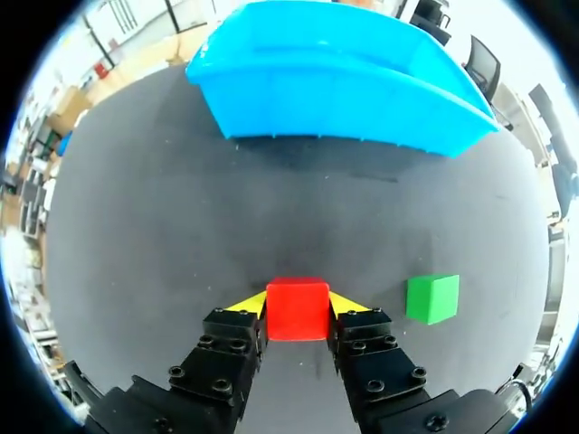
which of the blue plastic box at <335, 81> and pixel <436, 219> does the camera see from farther away pixel <436, 219>
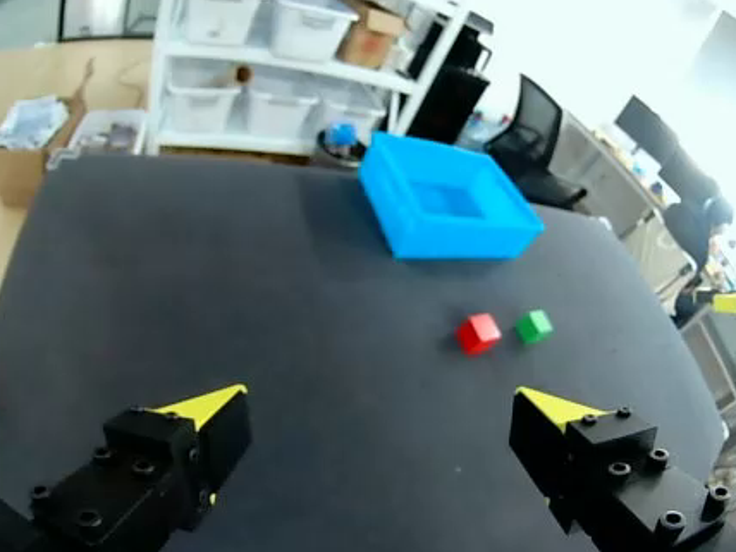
which of the red cube at <477, 334> and pixel <361, 26> does the camera see from farther away pixel <361, 26>
